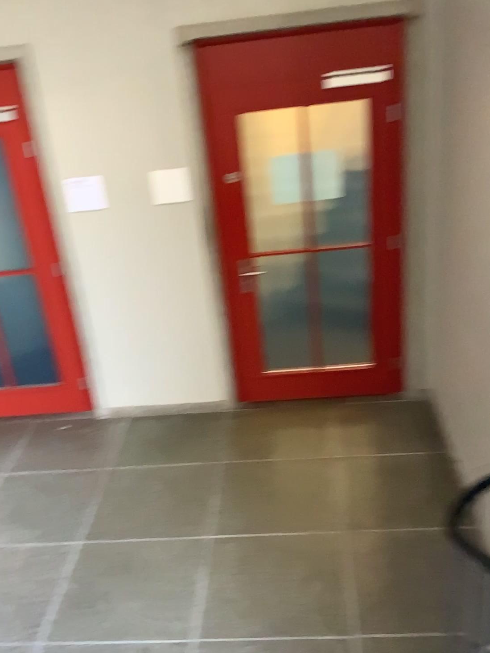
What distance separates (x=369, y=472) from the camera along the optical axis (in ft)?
13.7

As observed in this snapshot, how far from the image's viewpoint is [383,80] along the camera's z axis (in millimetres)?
4096

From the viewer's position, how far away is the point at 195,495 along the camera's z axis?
413 centimetres

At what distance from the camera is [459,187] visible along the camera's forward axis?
3.58 metres

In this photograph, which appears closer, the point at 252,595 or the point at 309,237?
the point at 252,595

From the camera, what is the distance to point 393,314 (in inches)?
185

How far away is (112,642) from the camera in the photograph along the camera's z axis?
319 cm

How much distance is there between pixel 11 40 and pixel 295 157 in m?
1.77

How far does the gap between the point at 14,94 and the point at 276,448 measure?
2.68 metres

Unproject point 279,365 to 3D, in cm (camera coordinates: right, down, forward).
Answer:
(24, 27, 494)

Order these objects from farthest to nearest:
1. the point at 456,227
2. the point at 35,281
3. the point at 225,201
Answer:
1. the point at 35,281
2. the point at 225,201
3. the point at 456,227

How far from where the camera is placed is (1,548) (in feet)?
12.6

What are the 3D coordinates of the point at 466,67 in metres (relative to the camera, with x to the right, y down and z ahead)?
(1.03, -1.20, 3.34)

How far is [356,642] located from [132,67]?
3.24 meters

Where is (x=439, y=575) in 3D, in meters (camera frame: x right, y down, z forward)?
(0.93, 1.19, 3.37)

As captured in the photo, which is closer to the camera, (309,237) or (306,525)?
(306,525)

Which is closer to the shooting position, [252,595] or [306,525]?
[252,595]

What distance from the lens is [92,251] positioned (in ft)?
15.0

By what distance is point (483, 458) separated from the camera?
3.39 m

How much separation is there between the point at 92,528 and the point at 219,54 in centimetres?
279

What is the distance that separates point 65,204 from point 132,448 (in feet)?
5.33

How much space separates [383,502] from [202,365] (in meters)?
1.61

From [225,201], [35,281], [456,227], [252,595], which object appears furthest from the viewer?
[35,281]
